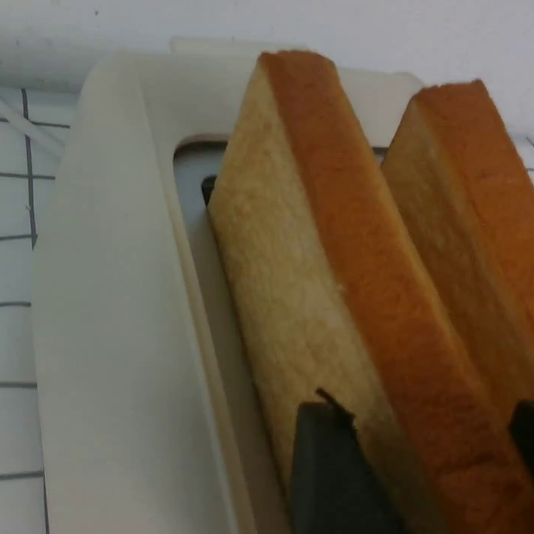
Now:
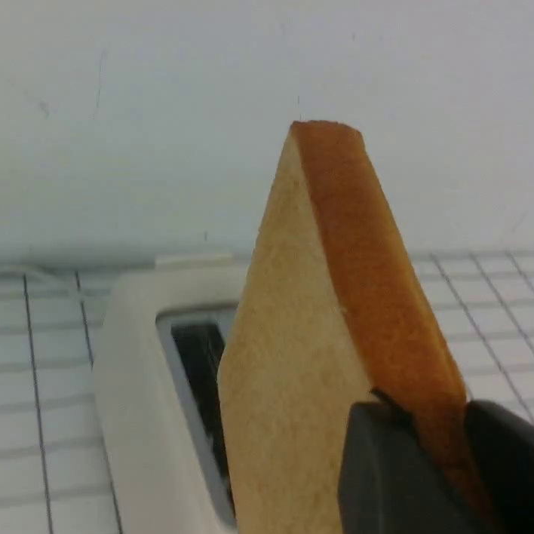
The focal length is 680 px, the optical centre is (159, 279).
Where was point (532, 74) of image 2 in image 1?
out of view
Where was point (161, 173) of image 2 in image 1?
out of view
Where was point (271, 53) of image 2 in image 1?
out of view
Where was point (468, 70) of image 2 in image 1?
out of view
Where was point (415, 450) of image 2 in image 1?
on the gripper
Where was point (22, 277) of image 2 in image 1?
out of view
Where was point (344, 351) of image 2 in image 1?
moved
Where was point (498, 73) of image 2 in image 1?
out of view
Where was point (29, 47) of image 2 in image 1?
out of view
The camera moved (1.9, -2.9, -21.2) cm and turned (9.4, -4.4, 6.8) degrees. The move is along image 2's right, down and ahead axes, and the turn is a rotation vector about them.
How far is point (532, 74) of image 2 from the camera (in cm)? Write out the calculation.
Match in image 1: out of view, so can't triangulate
Estimated depth: about 55.5 cm
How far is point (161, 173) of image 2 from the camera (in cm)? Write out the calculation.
Match in image 1: out of view, so can't triangulate
Estimated depth: about 57.0 cm
